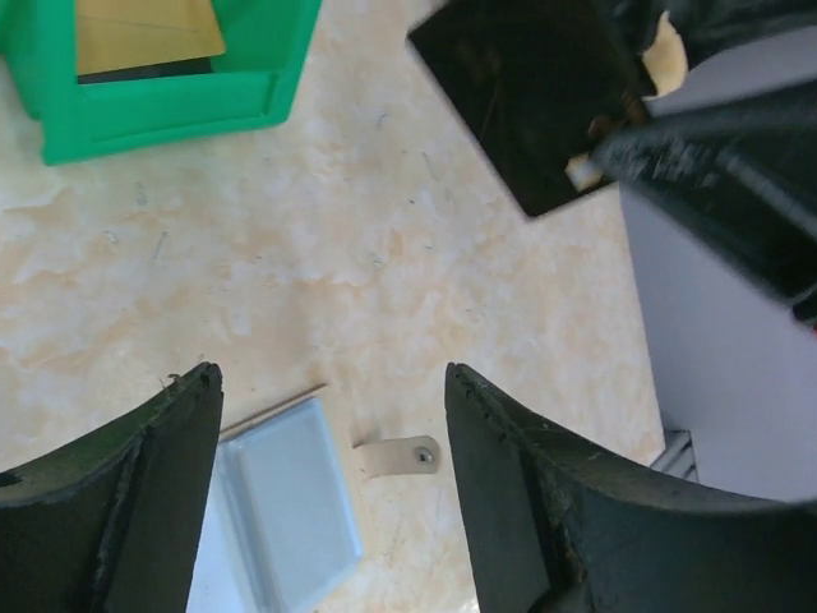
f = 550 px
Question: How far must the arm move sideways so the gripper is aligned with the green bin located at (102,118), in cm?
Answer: left: 8.6 centimetres

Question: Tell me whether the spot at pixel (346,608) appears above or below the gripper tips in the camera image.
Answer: below

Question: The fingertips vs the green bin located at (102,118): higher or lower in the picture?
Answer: lower

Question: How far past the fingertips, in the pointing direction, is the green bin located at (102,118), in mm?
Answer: 104 millimetres

